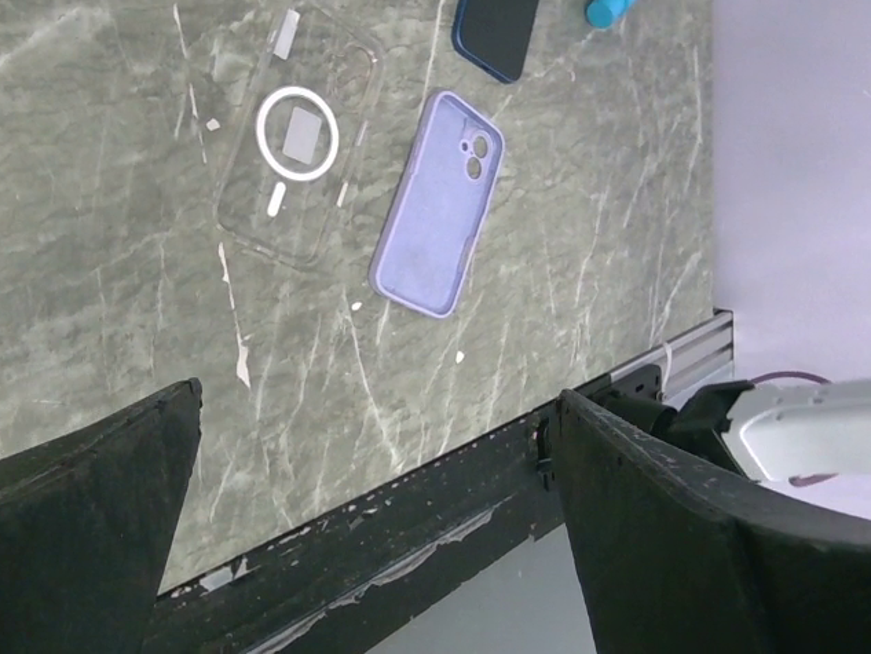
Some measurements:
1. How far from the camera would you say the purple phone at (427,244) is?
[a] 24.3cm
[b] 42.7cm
b
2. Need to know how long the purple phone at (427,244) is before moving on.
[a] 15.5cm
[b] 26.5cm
a
